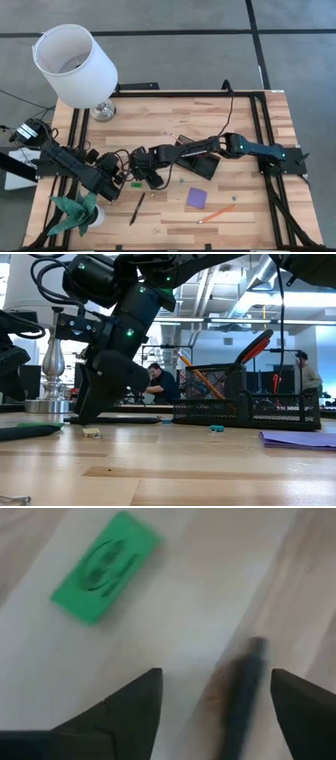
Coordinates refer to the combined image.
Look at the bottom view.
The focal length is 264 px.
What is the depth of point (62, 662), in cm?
10.5
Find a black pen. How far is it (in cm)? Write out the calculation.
Location: (241, 703)
Edges: (227, 704), (253, 711)
Apparent span = √((253 − 227)² + (711 − 704)²) = 27 px
Real span ≈ 1.3 cm
Distance = focal length × real span / apparent span = 264 × 1.3 / 27 = 12.7 cm
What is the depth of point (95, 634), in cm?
10.8
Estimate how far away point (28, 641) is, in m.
0.102
